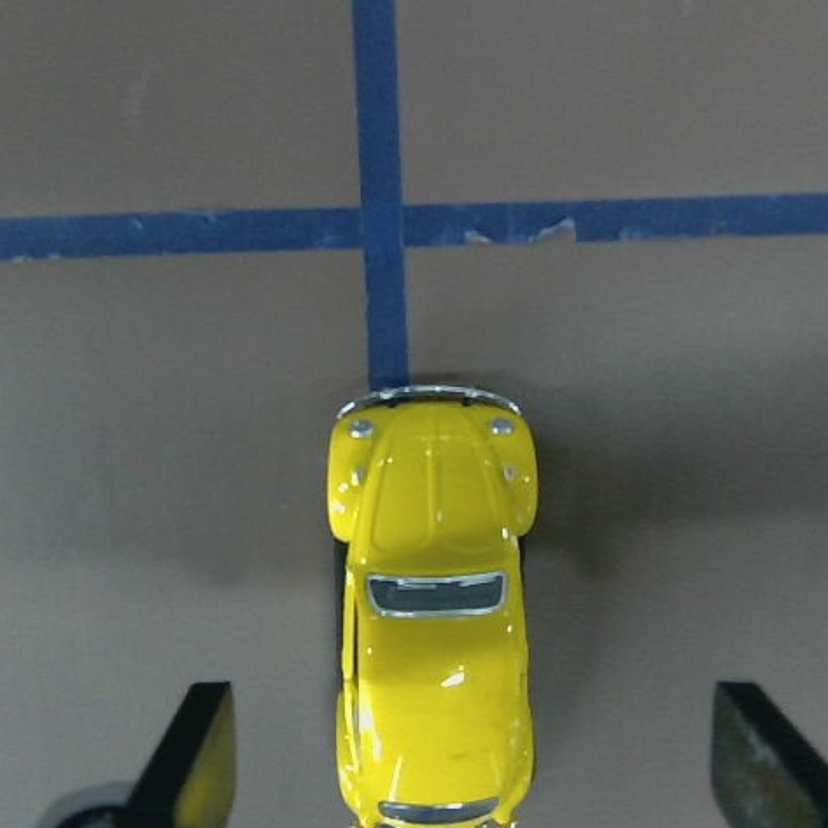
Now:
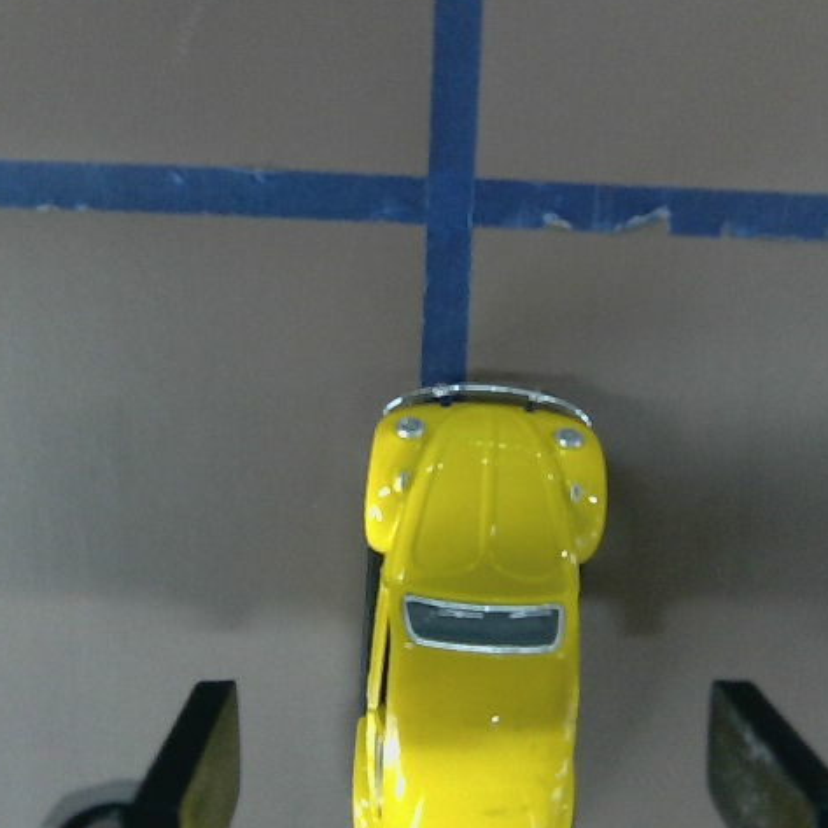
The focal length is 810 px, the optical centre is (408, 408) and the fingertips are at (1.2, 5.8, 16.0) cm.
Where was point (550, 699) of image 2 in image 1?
[499, 652]
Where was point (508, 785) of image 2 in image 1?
[469, 730]
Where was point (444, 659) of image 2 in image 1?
[406, 626]
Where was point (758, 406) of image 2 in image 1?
[667, 385]
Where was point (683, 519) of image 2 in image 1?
[610, 483]
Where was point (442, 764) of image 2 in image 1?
[410, 718]
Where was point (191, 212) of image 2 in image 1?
[152, 253]
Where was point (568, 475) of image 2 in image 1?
[502, 459]
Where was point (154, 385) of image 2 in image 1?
[130, 409]
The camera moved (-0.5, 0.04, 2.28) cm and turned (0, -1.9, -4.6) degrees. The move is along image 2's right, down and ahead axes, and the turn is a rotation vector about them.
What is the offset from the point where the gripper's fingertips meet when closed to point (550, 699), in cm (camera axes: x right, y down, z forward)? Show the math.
In image 1: (499, 652)
Lens distortion: small
Corrected for the turn = (499, 652) rotated by (0, 1.9, 4.6) degrees = (506, 661)
Disparity in x = 506 - 550 = -44 px
Pixels from centre = 506 - 408 = 98 px
Depth = (focal length × move right - pixels from centre × move ahead) / disparity = (810 × (-0.5) - 98 × 2.28) / (-44) = (-405 - 223.44) / (-44) = -628.44 / (-44) = 14.3 cm
Right of the camera = (x - centre x) × depth / focal length = (550 - 408) × 14.3 / 810 = 2.5 cm
Down from the camera = (y - centre y) × depth / focal length = (699 - 408) × 14.3 / 810 = 5.1 cm
Offset = (right, down, depth) - fingertips = (2.5, 5.1, 14.3) - (1.2, 5.8, 16.0) = (1.3, -0.7, -1.7) cm
Between the fingers? yes
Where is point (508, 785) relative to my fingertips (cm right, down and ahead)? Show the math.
In image 1: (469, 730)
Lens distortion: small
Corrected for the turn = (469, 730) rotated by (0, 1.9, 4.6) degrees = (470, 736)
Disparity in y = 736 - 785 = -49 px
Pixels from centre = 736 - 408 = 328 px
Depth = (focal length × move down - pixels from centre × move ahead) / disparity = (810 × 0.04 - 328 × 2.28) / (-49) = (32.4 - 747.84) / (-49) = -715.44 / (-49) = 14.6 cm
Right of the camera = (x - centre x) × depth / focal length = (508 - 408) × 14.6 / 810 = 1.8 cm
Down from the camera = (y - centre y) × depth / focal length = (785 - 408) × 14.6 / 810 = 6.8 cm
Offset = (right, down, depth) - fingertips = (1.8, 6.8, 14.6) - (1.2, 5.8, 16.0) = (0.6, 1.0, -1.4) cm
Between the fingers? yes
